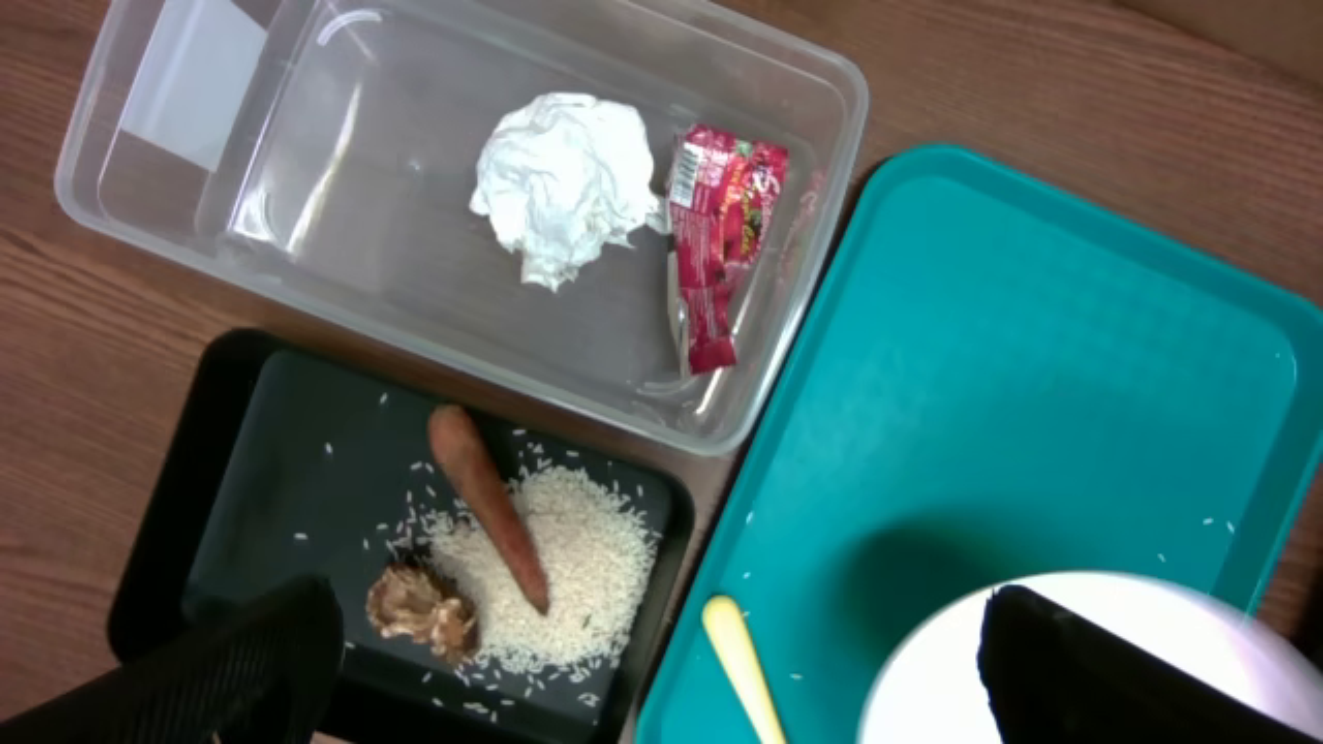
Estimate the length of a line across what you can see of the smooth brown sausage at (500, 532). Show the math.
Real size ≈ 12.4 cm
Edge pixels: (437, 410), (541, 612)
Apparent size = √((541 − 437)² + (612 − 410)²) = 227 px
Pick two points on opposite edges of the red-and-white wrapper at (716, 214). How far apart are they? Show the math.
Real size ≈ 12.1 cm
Edge pixels: (680, 352), (737, 138)
Apparent size = √((737 − 680)² + (352 − 138)²) = 221 px
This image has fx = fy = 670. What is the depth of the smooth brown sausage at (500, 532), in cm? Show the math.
Distance = focal length × real size / apparent size = 670 × 12.4 / 227 = 36.6 cm
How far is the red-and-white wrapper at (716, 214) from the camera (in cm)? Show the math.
Distance = focal length × real size / apparent size = 670 × 12.1 / 221 = 36.7 cm
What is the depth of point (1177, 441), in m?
0.399
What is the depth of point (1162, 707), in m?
0.062
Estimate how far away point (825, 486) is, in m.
0.392
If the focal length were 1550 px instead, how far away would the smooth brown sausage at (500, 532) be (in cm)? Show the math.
Distance = focal length × real size / apparent size = 1550 × 12.4 / 227 = 84.7 cm
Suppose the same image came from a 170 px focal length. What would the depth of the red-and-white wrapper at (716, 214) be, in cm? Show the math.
Distance = focal length × real size / apparent size = 170 × 12.1 / 221 = 9.3 cm
